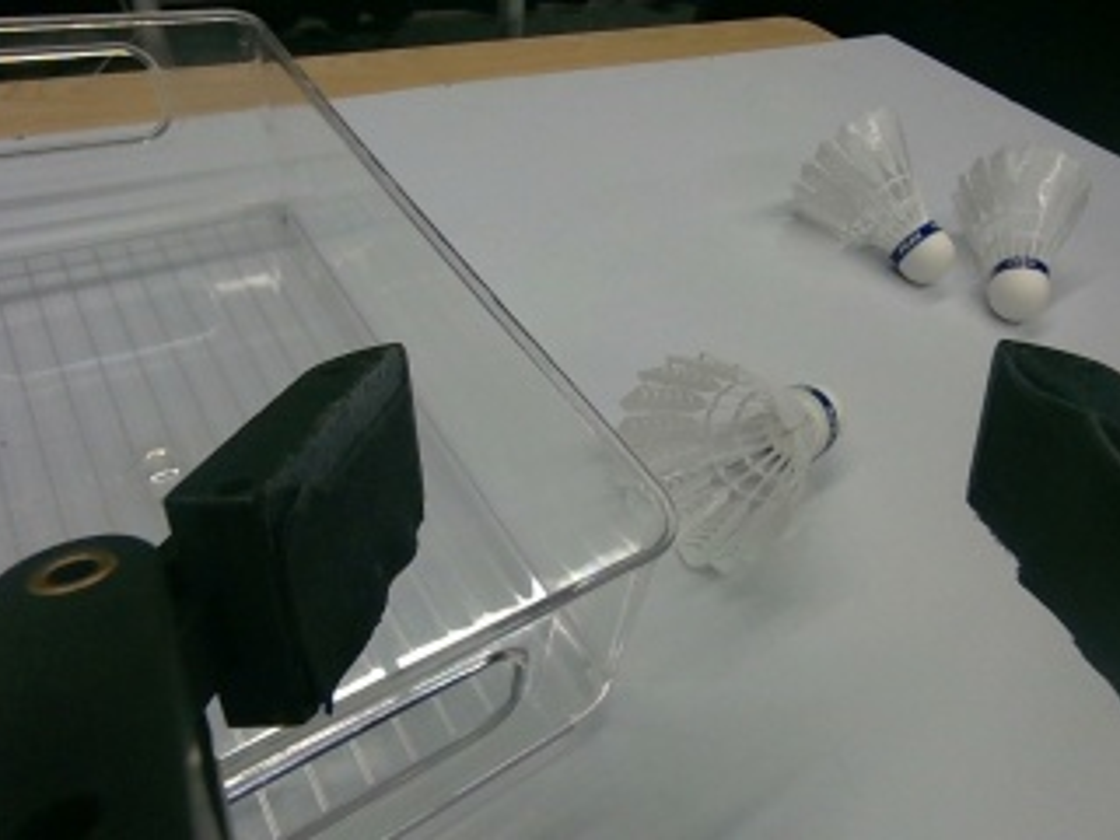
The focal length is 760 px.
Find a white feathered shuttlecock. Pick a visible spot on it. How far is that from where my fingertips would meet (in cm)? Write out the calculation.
Where the fingertips would meet: at (678, 387), depth ≈ 10.8 cm
White feathered shuttlecock: at (1023, 187), depth ≈ 35.9 cm
Ahead = object depth - fingertip depth = 35.9 - 10.8 = 25.1 cm
Right of the fingertips ≈ 17.5 cm
Down from the fingertips ≈ -10.6 cm
Straight-line distance = sqrt(ahead^2 + right^2 + down^2) = sqrt(25.1^2 + 17.5^2 + (-10.6)^2) = 32.4 cm
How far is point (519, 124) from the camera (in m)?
0.41
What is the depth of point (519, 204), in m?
0.35
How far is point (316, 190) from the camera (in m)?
0.28
